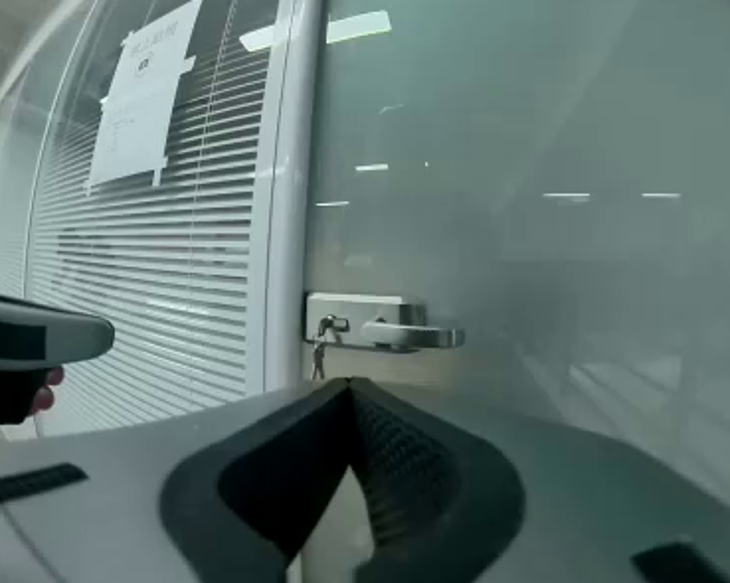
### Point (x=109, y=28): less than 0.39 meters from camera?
No.

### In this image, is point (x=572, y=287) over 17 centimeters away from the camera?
Yes.

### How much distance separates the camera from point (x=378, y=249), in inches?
15.9 inches.

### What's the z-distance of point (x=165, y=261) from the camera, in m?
0.476 meters.

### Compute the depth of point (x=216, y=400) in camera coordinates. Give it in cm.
45.8 centimeters.

